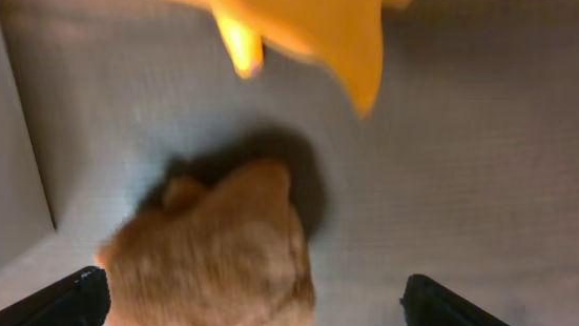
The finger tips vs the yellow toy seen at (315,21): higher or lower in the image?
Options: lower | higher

lower

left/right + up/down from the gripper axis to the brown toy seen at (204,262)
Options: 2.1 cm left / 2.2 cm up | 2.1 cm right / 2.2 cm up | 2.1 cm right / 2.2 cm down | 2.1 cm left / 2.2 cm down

2.1 cm left / 2.2 cm down

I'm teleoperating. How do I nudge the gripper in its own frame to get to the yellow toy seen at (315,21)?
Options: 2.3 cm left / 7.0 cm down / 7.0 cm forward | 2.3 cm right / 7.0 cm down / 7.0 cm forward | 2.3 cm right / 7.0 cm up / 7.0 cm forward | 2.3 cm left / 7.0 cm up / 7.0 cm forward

2.3 cm right / 7.0 cm up / 7.0 cm forward

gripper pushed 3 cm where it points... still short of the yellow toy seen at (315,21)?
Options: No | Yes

Yes

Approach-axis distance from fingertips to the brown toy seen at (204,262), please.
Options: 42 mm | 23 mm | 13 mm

42 mm

